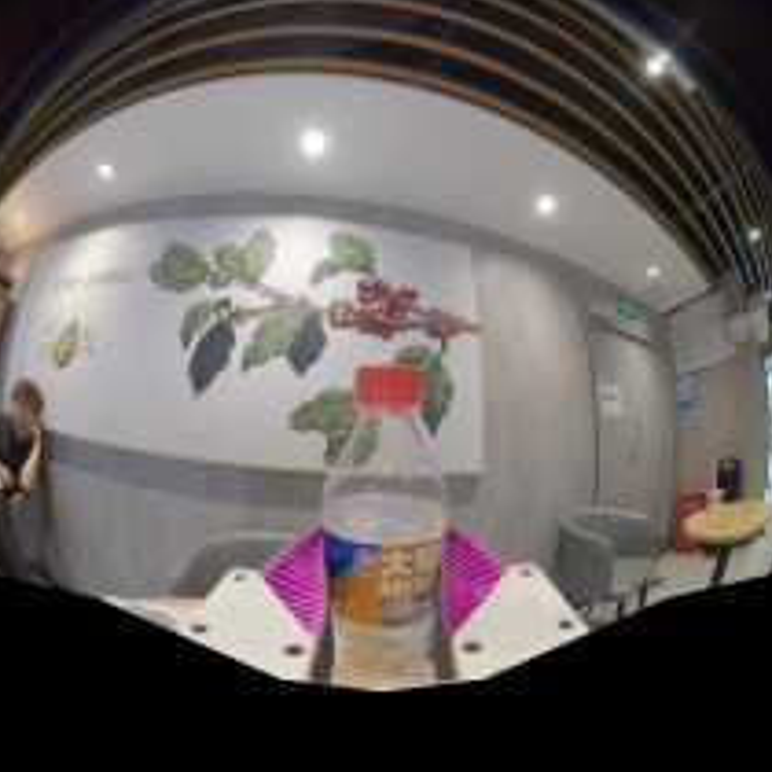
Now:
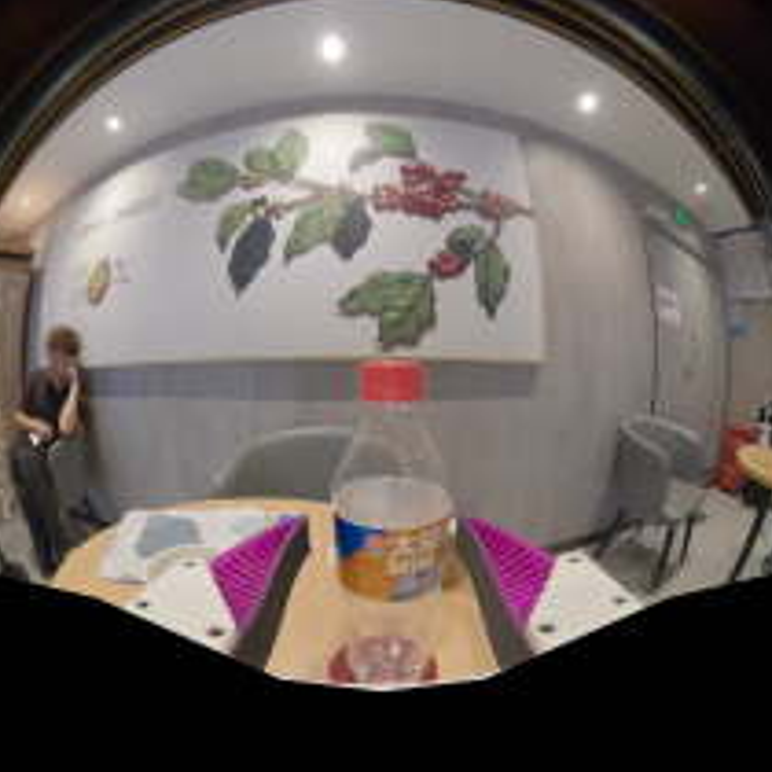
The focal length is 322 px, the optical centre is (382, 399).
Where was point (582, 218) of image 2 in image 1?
[526, 329]
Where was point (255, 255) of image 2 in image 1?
[215, 358]
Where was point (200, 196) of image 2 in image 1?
[170, 284]
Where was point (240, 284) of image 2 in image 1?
[200, 385]
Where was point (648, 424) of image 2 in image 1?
[591, 514]
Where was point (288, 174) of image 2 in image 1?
[254, 278]
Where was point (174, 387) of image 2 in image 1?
[129, 474]
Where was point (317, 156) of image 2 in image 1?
[283, 263]
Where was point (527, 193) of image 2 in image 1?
[475, 307]
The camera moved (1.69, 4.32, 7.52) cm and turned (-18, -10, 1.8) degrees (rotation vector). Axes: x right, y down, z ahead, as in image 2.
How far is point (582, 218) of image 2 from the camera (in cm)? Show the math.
Match in image 1: (526, 329)
Lens distortion: too large to triangulate
Depth by eye ≈ 123.6 cm
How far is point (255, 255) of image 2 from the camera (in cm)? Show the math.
Match in image 1: (215, 358)
Lens distortion: too large to triangulate
Depth by eye ≈ 114.3 cm
